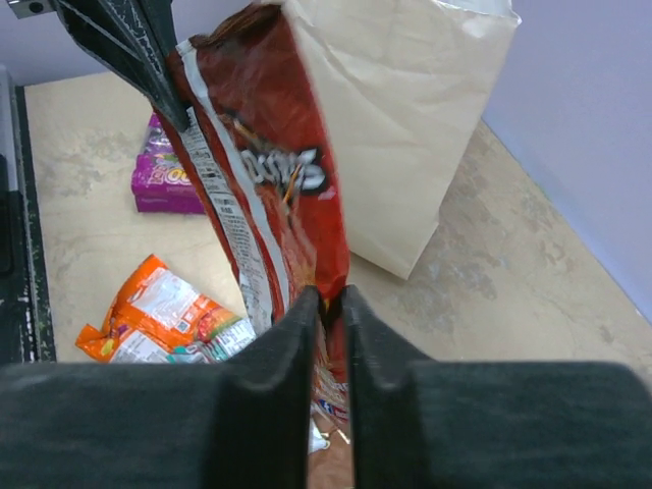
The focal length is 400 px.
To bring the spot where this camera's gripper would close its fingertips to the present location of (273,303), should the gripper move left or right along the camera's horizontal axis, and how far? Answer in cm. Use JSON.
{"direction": "left", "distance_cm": 3.2}

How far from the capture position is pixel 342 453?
1.333 ft

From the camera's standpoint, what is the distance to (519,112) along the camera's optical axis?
647 millimetres

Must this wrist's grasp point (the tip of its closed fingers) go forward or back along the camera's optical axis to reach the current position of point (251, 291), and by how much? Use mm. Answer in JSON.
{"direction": "forward", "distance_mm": 97}

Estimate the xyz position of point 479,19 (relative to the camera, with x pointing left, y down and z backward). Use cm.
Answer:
(-10.8, -17.0, -29.2)

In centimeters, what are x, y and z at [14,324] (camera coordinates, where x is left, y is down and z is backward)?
(36.3, 8.5, -45.0)

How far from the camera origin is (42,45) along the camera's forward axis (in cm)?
63.1

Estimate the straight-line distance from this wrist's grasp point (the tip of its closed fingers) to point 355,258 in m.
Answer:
0.40

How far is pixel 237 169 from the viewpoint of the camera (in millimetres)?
177

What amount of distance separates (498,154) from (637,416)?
70.7 cm

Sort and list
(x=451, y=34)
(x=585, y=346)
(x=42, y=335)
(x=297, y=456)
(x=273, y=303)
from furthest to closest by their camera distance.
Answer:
(x=585, y=346), (x=42, y=335), (x=451, y=34), (x=273, y=303), (x=297, y=456)

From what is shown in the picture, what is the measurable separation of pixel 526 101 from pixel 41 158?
73.9 centimetres

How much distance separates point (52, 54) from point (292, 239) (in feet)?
2.40

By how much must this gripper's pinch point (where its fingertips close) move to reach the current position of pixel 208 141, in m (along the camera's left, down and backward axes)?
(0.057, -0.067, -0.037)

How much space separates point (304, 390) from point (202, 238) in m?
0.48

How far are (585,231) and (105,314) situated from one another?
66.9cm

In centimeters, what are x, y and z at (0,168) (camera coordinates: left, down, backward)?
(45.7, -11.2, -54.3)

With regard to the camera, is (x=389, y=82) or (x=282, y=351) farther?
(x=389, y=82)

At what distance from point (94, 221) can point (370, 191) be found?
1.222 feet

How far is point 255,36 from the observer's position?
0.12 m

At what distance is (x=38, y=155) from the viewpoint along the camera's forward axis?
0.57 meters

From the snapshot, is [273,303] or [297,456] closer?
[297,456]

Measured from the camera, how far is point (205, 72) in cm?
15.4

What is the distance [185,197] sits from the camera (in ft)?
1.71

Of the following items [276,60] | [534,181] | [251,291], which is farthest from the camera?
[534,181]

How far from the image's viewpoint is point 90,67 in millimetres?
681

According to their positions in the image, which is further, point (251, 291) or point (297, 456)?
point (251, 291)
